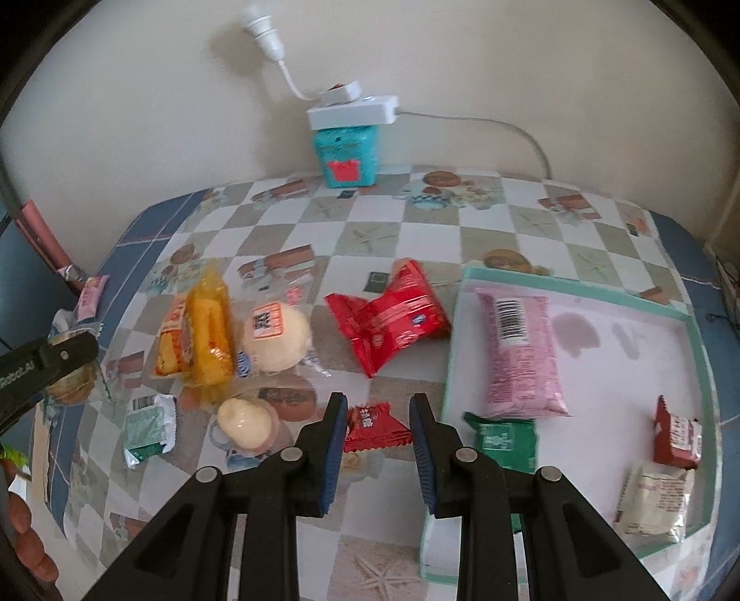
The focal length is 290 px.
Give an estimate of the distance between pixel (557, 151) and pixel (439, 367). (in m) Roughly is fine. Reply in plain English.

The actual distance between pixel (557, 151) and pixel (439, 367) is close to 0.39 m.

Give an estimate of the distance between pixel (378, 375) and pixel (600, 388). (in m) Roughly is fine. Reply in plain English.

The actual distance between pixel (378, 375) and pixel (600, 388) is close to 0.19 m.

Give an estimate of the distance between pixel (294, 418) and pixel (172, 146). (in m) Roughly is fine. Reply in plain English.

The actual distance between pixel (294, 418) and pixel (172, 146) is close to 0.58 m.

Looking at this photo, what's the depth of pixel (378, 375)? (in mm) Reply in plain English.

The range from the camera to pixel (378, 375) is 218 mm.

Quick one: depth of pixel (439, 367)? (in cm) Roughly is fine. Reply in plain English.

The z-distance from the camera to pixel (439, 367) is 22 cm.

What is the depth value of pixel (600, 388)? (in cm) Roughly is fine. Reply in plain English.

Pixel (600, 388) is at a depth of 18 cm.

